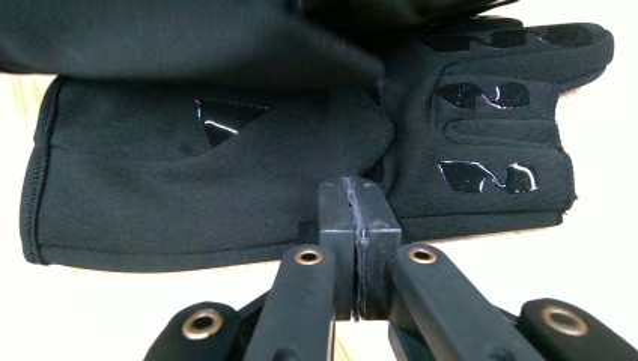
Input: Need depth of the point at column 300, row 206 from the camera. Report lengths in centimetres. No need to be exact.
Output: Roughly 12 centimetres from the viewpoint.
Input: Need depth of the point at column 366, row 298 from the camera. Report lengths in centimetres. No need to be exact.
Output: Roughly 8 centimetres from the viewpoint.
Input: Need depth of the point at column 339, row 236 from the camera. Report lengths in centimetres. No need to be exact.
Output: Roughly 7 centimetres from the viewpoint.
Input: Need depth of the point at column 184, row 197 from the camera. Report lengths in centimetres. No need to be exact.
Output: Roughly 12 centimetres from the viewpoint.
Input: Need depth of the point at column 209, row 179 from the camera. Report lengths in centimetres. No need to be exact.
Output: Roughly 13 centimetres from the viewpoint.
